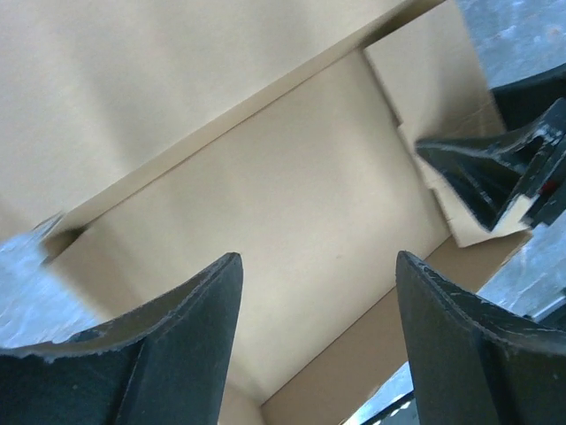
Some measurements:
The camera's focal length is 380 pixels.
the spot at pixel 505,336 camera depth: 6.7 cm
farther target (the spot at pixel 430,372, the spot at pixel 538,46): The spot at pixel 538,46
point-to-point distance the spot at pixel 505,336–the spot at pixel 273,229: 21.1 cm
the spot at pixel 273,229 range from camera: 27.2 cm
